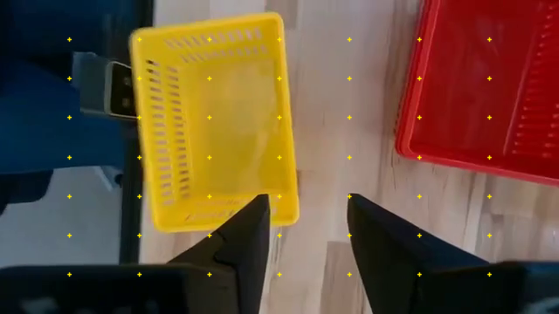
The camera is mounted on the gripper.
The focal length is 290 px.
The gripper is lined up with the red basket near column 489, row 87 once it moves 169 mm right and 27 mm up.
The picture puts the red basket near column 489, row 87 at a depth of 247 mm.
